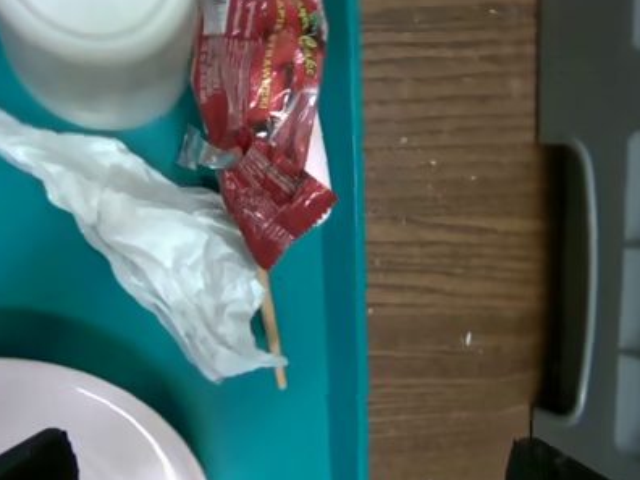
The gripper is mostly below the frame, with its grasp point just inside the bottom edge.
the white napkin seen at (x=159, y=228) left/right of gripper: Left
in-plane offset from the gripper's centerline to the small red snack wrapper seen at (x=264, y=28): 1.1 cm left, 6.8 cm up
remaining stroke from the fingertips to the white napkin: 12.7 cm
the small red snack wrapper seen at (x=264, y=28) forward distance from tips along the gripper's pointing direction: 15.2 cm
